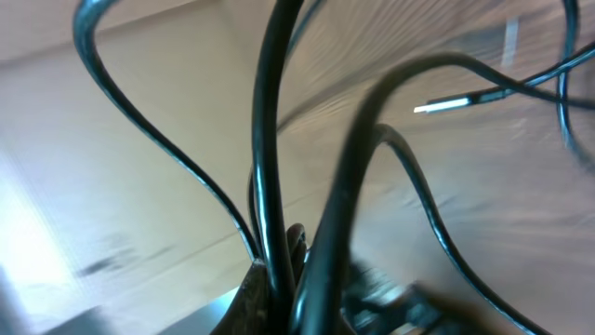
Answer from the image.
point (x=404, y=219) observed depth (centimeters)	46.5
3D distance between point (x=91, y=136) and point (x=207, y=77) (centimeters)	34.5
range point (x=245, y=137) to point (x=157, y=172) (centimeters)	26.5
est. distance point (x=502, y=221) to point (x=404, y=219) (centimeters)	18.3
